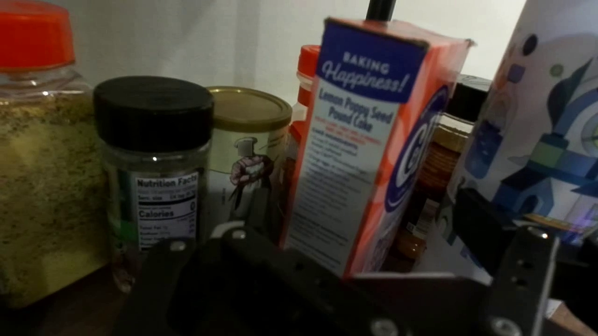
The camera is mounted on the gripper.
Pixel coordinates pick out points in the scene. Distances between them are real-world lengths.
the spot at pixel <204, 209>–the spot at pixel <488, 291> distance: 0.15 metres
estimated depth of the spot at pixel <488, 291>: 0.08 metres
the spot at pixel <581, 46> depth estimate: 0.13 metres
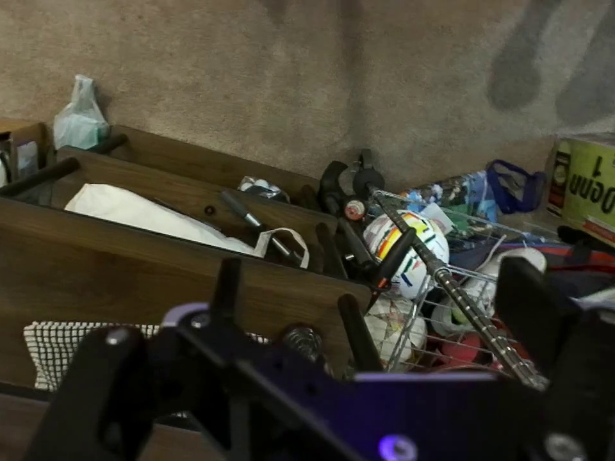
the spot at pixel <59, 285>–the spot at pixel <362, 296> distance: 0.45 metres
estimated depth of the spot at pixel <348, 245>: 1.10 metres
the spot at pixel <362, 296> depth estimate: 0.73 metres
